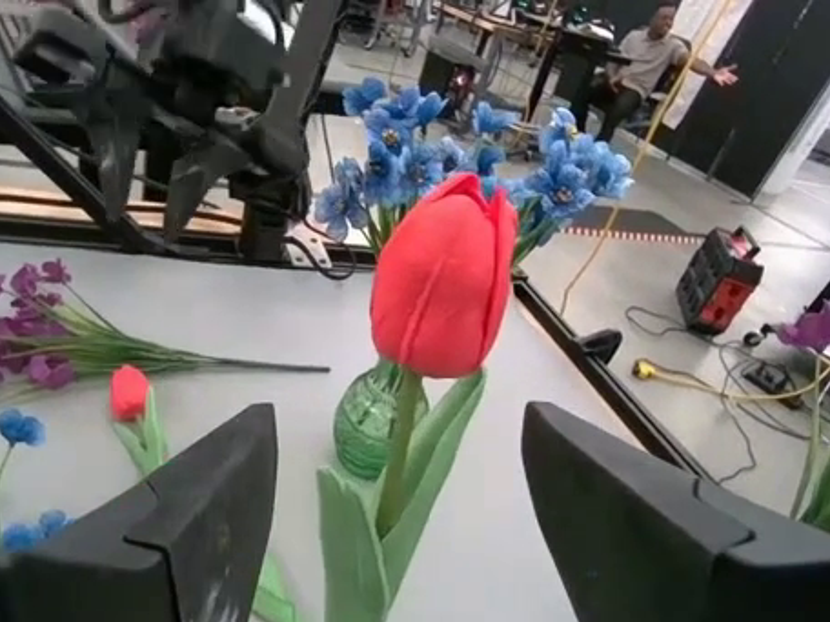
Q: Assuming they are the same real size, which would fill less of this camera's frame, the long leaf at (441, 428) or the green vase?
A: the green vase
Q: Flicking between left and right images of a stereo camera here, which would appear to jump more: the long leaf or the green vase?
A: the long leaf
